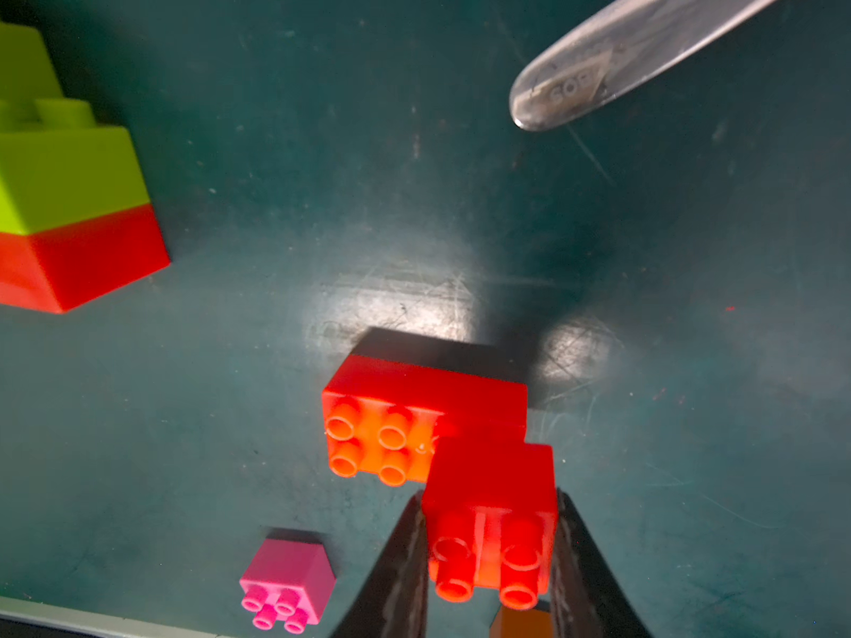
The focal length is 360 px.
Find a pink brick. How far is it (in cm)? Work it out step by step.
Pixel: (289, 579)
Endpoints: (239, 581), (331, 591)
Span in the image = sqrt((331 - 239)^2 + (591 - 581)^2) = 93 px
Physical span ≈ 4.3 cm
Depth = focal length * physical span / span in the image = 360 * 4.3 / 93 = 16.6 cm
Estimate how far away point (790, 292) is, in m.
0.10
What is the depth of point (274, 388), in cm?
13.8
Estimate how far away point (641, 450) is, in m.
0.13
